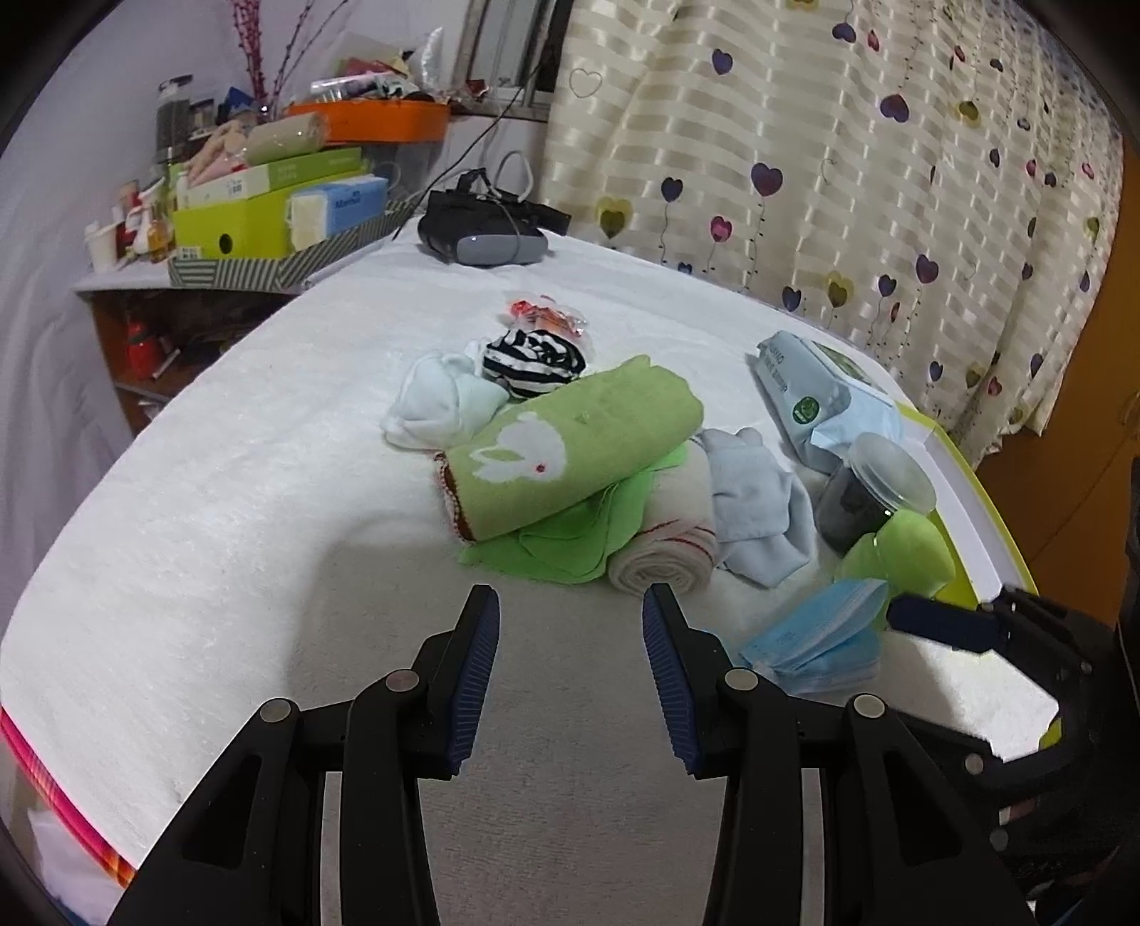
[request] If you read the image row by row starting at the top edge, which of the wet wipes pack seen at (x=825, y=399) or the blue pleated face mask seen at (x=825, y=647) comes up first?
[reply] the wet wipes pack
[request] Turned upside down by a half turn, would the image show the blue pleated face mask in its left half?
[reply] yes
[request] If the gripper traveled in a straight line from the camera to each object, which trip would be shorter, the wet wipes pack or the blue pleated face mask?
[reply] the blue pleated face mask
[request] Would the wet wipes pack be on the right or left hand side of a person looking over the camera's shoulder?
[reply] right
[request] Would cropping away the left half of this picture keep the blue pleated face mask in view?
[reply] yes
